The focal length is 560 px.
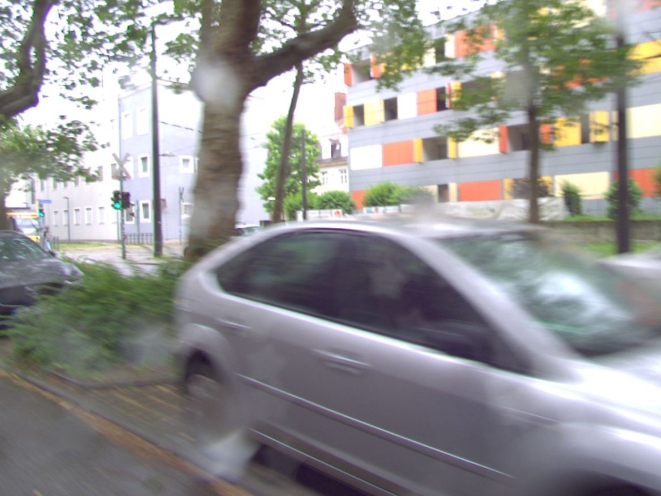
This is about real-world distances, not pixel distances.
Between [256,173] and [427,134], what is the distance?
24.5 metres

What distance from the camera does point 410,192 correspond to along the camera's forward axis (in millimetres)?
33839

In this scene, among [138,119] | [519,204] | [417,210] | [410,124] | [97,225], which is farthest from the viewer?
[97,225]

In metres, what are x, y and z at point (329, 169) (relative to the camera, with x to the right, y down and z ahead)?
(0.02, -10.25, 75.69)

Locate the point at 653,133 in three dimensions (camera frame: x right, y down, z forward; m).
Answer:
(14.39, -4.92, 23.63)

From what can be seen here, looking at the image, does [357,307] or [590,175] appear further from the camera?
[590,175]

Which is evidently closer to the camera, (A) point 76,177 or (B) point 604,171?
(A) point 76,177

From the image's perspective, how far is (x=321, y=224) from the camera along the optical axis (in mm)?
32737

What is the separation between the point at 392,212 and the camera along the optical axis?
31.2m

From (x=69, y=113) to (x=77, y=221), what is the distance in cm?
4438

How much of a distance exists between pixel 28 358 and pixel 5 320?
0.59 meters

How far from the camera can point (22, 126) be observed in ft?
49.7

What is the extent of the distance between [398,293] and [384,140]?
3326 centimetres

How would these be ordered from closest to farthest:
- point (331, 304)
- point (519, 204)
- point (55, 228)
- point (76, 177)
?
point (331, 304) < point (76, 177) < point (519, 204) < point (55, 228)

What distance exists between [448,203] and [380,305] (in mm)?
32134

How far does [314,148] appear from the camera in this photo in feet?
130

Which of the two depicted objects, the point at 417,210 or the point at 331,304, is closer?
the point at 331,304

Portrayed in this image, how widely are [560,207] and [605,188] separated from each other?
2386 millimetres

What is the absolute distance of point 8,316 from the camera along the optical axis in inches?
320

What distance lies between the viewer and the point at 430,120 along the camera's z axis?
107 feet

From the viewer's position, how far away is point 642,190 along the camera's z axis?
24089mm

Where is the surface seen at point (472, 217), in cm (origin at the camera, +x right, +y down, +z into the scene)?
(652, -135, 2514)

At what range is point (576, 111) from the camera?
1116cm
